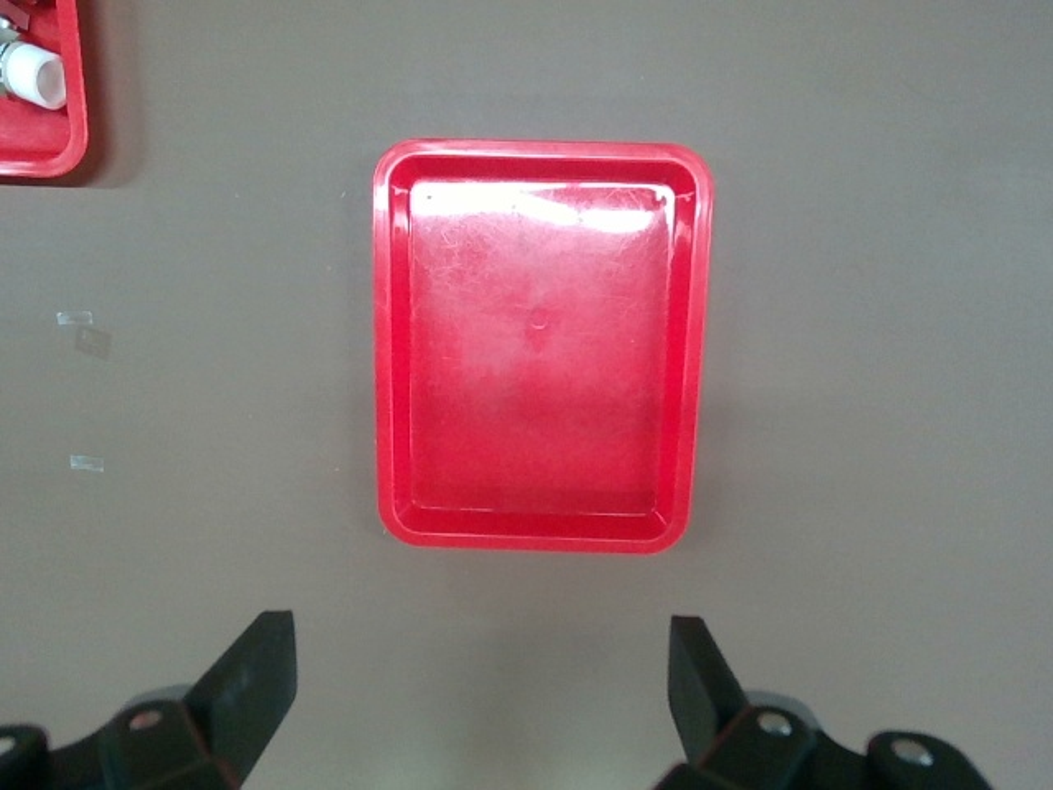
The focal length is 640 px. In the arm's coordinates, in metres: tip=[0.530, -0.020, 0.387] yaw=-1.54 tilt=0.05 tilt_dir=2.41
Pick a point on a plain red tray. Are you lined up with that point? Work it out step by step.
Plain red tray: pixel (543, 346)
Where the gripper would land: (530, 397)
Offset right in the picture ~ 0.011 m
Offset up in the picture ~ 0.044 m
Picture right, in the arm's axes = (cos(yaw), sin(yaw)) = (cos(-1.54), sin(-1.54)) = (0.031, -1.000)
Picture up, in the arm's axes = (-sin(yaw), cos(yaw)) = (1.000, 0.031)
Move = offset right * picture right + offset up * picture up = 0.011 * (0.031, -1.000) + 0.044 * (1.000, 0.031) = (0.044, -0.010) m
New position = tip + move = (0.530, -0.020) + (0.044, -0.010) = (0.574, -0.030) m
Length of the move = sqrt(0.044**2 + (-0.010)**2) = 0.045 m
Lined up (within 0.02 m)? 0.045 >= 0.02, so no
